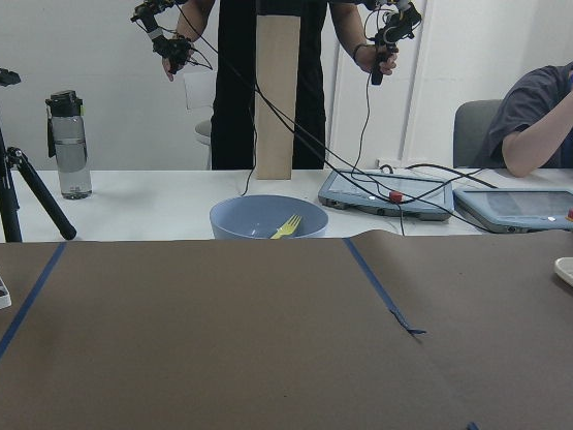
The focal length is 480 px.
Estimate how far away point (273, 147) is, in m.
1.225
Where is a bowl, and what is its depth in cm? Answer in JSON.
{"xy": [243, 217], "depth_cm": 84.6}
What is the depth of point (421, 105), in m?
2.561
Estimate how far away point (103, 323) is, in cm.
49.6
